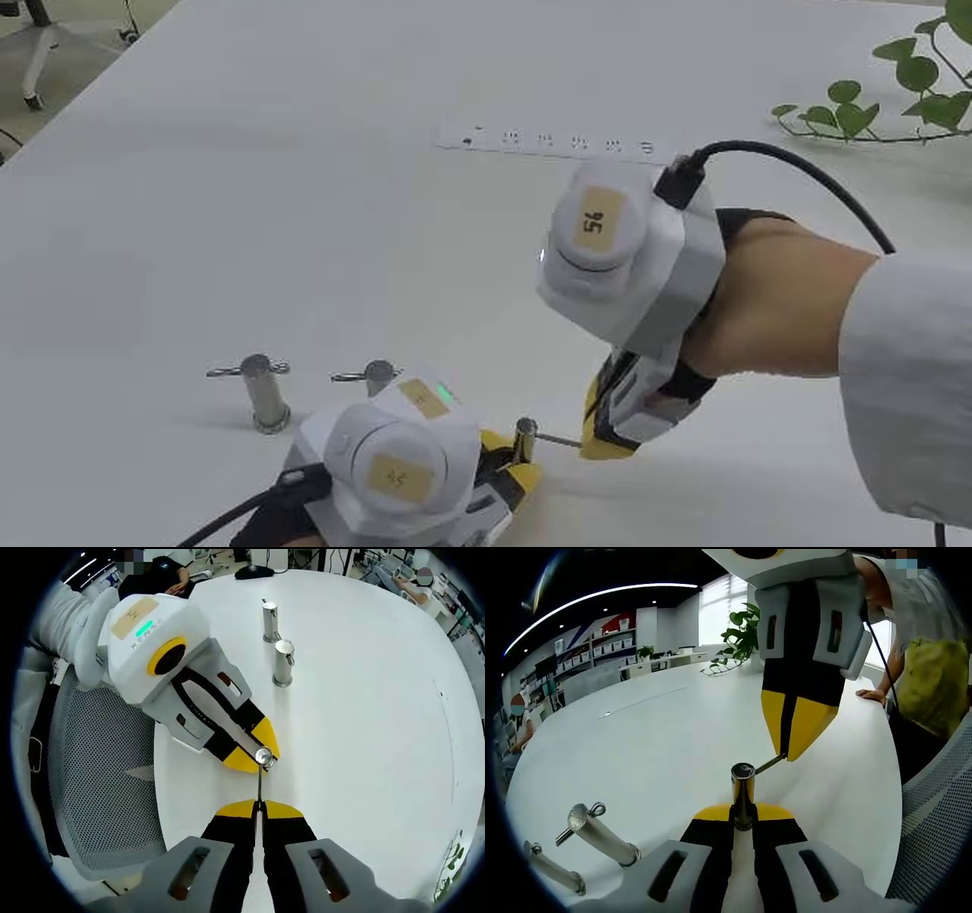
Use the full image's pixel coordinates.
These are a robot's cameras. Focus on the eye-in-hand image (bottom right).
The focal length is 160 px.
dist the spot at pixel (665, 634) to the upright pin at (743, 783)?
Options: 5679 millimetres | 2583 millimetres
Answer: 5679 millimetres
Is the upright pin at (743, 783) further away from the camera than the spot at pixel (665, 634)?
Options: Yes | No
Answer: No
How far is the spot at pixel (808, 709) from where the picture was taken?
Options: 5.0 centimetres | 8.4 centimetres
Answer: 8.4 centimetres
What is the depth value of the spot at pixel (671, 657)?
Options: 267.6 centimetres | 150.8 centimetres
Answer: 267.6 centimetres
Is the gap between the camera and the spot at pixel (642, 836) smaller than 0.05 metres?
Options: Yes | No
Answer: No
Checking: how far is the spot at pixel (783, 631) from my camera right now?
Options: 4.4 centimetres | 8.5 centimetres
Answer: 8.5 centimetres
